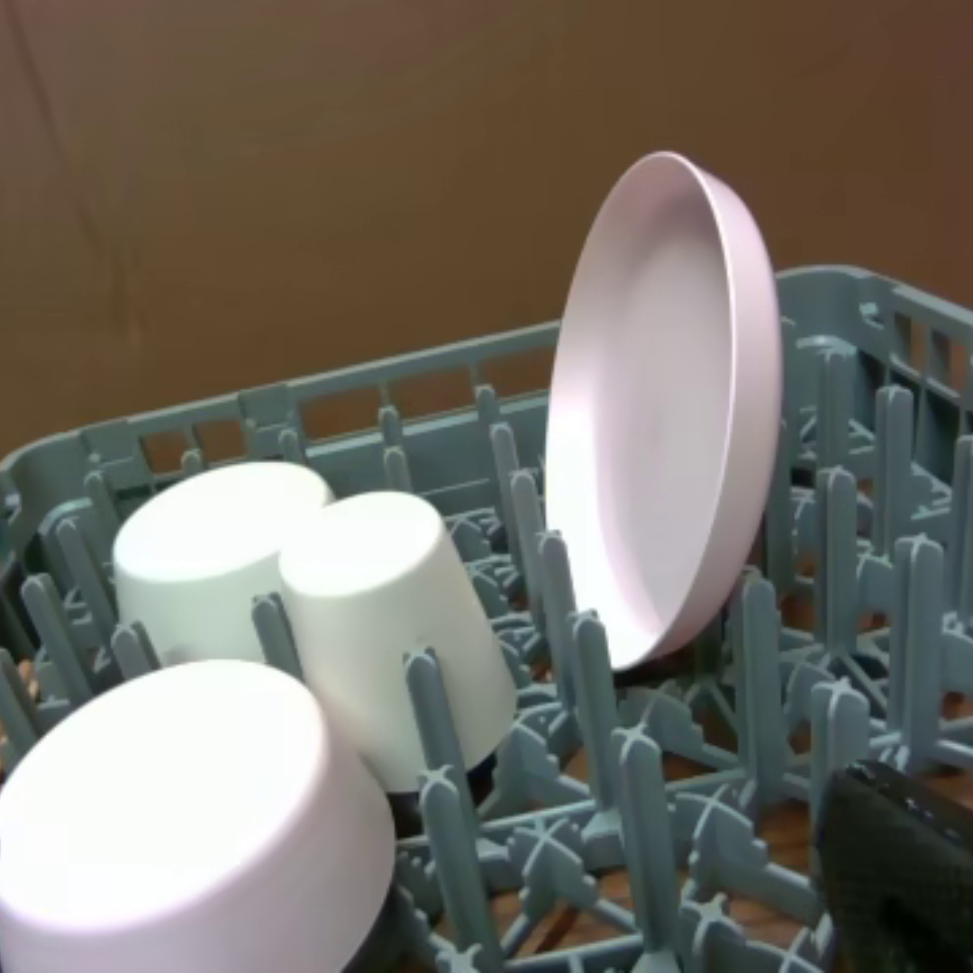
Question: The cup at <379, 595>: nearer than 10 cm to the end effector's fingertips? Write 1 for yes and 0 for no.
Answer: 0

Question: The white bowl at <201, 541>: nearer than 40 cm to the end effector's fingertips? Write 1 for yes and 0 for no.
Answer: 1

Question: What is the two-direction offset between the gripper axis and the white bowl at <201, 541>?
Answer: 8.6 cm to the left, then 10.1 cm down

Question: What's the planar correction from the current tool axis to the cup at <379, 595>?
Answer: 0.9 cm to the left, then 7.1 cm down

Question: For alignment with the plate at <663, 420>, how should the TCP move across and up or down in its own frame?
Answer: 9.8 cm to the right, then 4.7 cm down

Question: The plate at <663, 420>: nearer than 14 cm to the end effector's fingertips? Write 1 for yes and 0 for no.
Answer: 0

